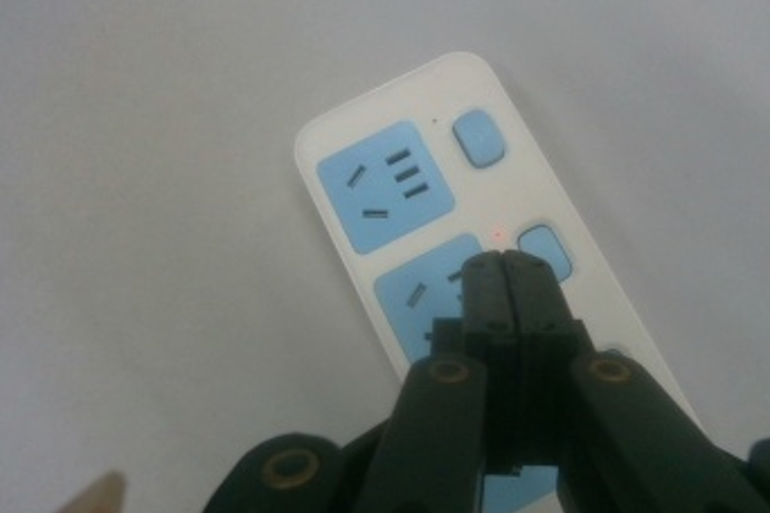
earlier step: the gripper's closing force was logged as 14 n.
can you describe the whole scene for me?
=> a white power strip with blue socket panels and matching blue buttons lies at an angle on a plain pale surface. a dark gripper comes in from the bottom and covers part of the strip. something tan and blurry pokes in at the bottom left corner.
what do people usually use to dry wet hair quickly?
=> a hair dryer
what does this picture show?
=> a dark gripper with its jaws closed is reaching over a white power strip with blue sockets and blue buttons.
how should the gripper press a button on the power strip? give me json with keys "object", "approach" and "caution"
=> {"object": "blue button on the power strip", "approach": "keep the jaws closed and push straight down gently with the tips", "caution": "keep the tips out of the socket slots"}
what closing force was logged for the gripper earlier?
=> it was logged as 14 n.
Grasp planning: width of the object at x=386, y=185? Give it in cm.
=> 3.4 centimetres
